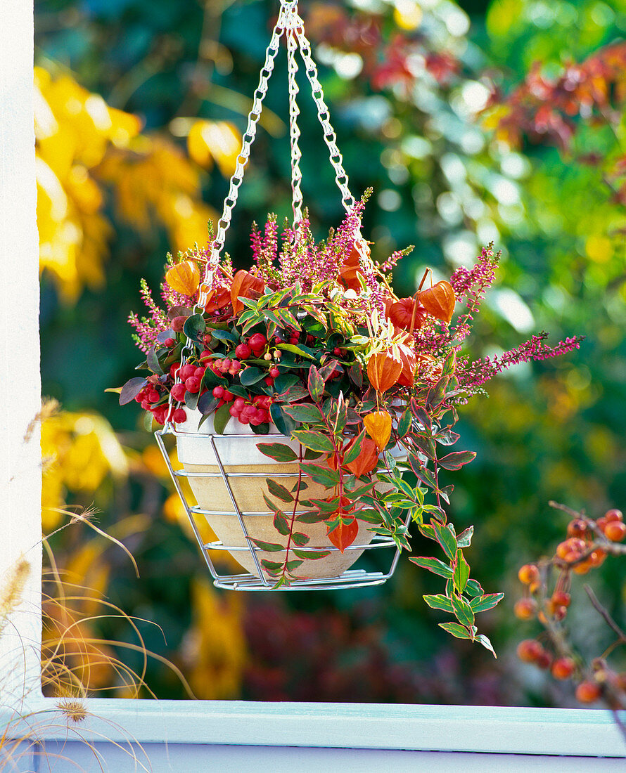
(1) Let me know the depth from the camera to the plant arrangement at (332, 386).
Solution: Depth: 99.7 cm.
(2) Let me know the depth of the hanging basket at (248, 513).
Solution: Depth: 103.3 cm.
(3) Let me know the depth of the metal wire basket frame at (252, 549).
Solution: Depth: 103.5 cm.
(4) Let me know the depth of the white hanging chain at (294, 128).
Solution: Depth: 115.5 cm.
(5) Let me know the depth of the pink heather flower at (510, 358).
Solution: Depth: 100.7 cm.
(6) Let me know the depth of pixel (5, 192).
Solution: Depth: 122.0 cm.
